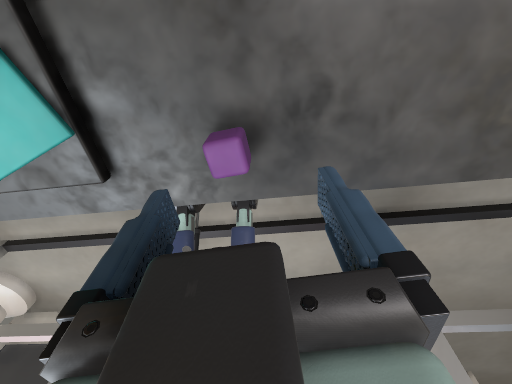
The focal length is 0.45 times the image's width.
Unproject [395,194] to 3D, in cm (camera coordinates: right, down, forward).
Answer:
(70.7, 1.3, 121.4)

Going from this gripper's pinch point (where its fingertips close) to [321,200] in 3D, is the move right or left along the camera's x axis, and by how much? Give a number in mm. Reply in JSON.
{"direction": "right", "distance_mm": 47}

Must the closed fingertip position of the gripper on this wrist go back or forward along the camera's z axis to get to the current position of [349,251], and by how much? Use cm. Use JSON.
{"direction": "back", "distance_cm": 5.0}

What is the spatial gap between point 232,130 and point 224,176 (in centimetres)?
4.7

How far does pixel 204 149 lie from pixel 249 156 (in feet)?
0.159

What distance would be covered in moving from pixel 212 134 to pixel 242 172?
0.051m

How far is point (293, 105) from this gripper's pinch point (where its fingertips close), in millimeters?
129

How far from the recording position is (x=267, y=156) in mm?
269

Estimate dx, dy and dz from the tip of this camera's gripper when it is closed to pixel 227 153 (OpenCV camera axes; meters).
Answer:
(-0.020, -0.039, 0.069)

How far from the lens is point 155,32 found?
0.213 meters

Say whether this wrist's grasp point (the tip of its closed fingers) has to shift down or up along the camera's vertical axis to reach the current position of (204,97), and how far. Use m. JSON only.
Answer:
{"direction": "up", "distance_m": 0.097}

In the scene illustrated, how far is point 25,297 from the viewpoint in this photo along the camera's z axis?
1.733 meters

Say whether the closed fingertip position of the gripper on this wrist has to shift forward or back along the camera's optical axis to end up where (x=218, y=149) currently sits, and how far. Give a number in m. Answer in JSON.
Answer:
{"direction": "forward", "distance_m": 0.067}

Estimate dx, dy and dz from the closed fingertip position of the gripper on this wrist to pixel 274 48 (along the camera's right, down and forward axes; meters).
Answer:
(0.024, -0.131, 0.057)

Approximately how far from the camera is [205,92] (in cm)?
23.7

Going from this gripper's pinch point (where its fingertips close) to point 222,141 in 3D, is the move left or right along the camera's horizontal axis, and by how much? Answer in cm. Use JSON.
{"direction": "left", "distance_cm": 2.4}

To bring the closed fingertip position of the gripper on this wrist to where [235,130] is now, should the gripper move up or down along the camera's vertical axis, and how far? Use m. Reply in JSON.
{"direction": "up", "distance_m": 0.064}

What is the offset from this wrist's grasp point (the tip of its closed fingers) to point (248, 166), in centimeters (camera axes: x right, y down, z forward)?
(0.0, -2.8, 7.9)

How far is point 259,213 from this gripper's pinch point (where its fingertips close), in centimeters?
116.5

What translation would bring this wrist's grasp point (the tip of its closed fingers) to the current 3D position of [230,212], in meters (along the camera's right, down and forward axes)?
(-0.134, 0.110, 1.165)
